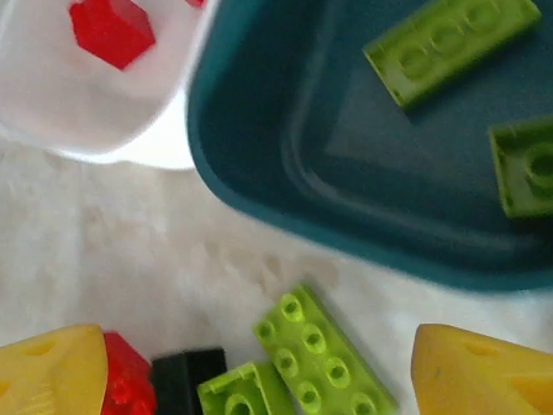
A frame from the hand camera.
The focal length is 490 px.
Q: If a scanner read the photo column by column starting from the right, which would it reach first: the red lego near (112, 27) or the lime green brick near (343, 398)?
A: The lime green brick.
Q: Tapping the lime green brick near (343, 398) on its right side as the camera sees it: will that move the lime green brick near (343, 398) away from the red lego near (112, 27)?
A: No.
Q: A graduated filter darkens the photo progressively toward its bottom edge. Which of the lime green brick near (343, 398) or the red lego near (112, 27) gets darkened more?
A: The lime green brick.
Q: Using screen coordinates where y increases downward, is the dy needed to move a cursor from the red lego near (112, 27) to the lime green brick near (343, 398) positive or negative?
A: Positive.
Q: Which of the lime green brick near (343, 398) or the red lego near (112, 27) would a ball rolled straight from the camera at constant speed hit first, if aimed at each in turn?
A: The lime green brick.
